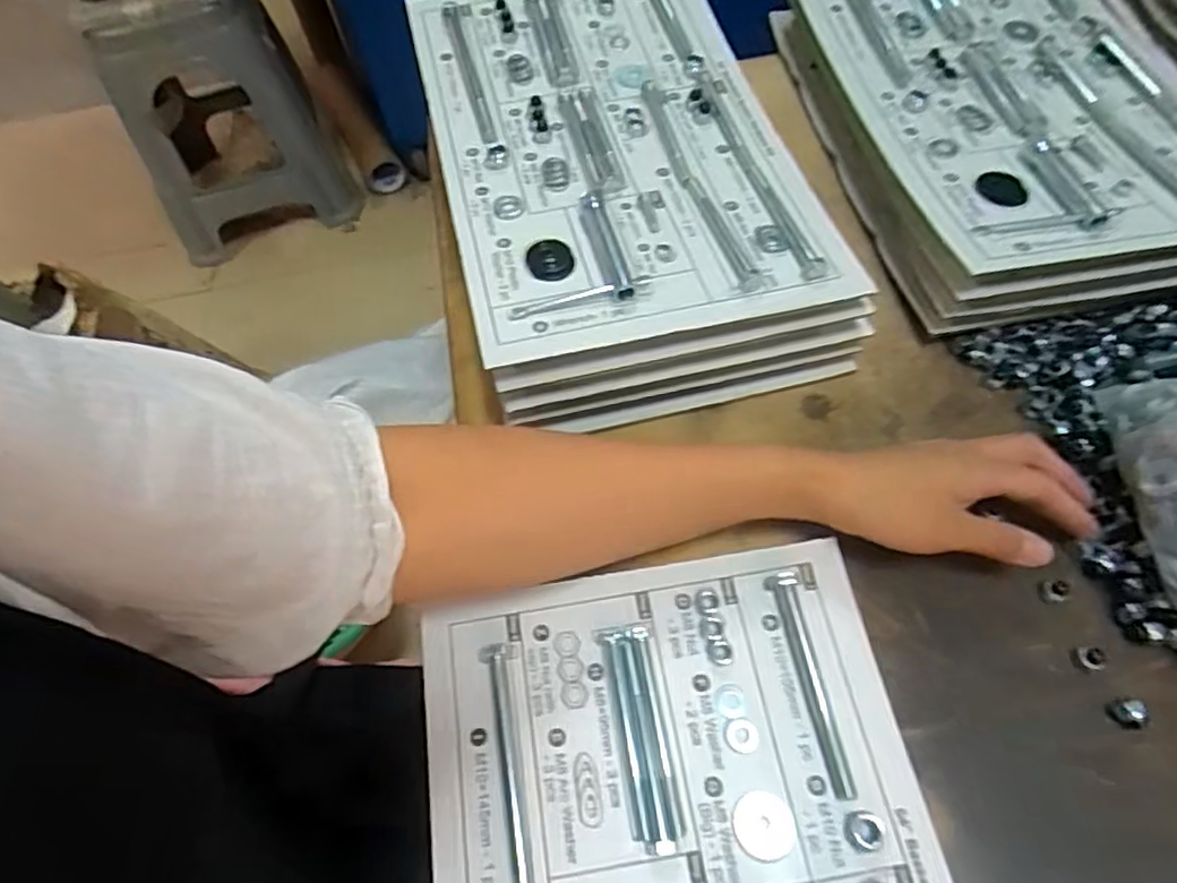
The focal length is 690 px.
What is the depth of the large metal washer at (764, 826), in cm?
33.7
